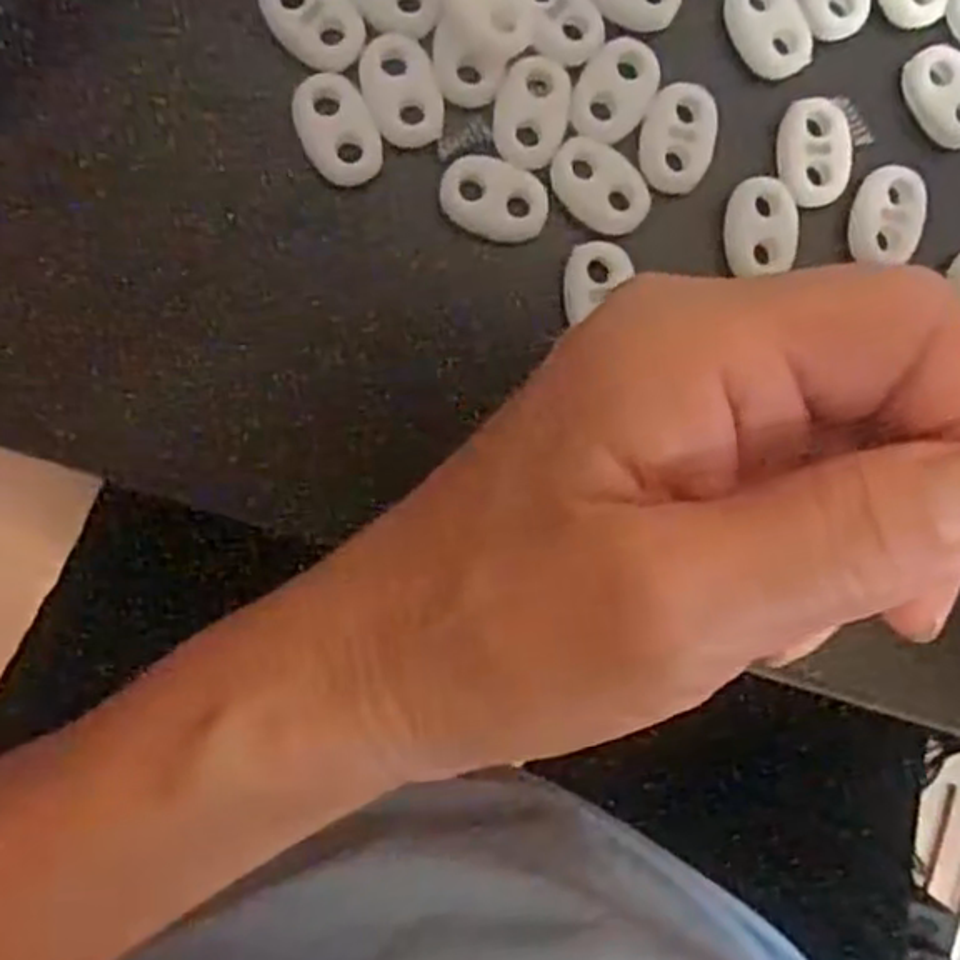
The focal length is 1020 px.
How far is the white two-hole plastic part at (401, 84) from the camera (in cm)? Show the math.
Edges: (382, 35), (421, 148)
Actual size ~ 2.4 cm
Size in the image = sqrt((421 - 382)**2 + (148 - 35)**2) = 120 px
Depth = focal length * actual size / size in the image = 1020 * 2.4 / 120 = 20.4 cm
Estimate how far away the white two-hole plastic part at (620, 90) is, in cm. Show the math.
Edges: (639, 40), (588, 137)
Actual size ~ 2.3 cm
Size in the image = sqrt((639 - 588)**2 + (137 - 40)**2) = 110 px
Depth = focal length * actual size / size in the image = 1020 * 2.3 / 110 = 21.3 cm
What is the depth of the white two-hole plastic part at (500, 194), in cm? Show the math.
Edges: (438, 199), (548, 199)
Actual size ~ 2.3 cm
Size in the image = 548 - 438 = 110 px
Depth = focal length * actual size / size in the image = 1020 * 2.3 / 110 = 21.3 cm
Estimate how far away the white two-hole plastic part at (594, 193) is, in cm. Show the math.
Edges: (557, 151), (640, 224)
Actual size ~ 2.3 cm
Size in the image = sqrt((640 - 557)**2 + (224 - 151)**2) = 111 px
Depth = focal length * actual size / size in the image = 1020 * 2.3 / 111 = 21.1 cm
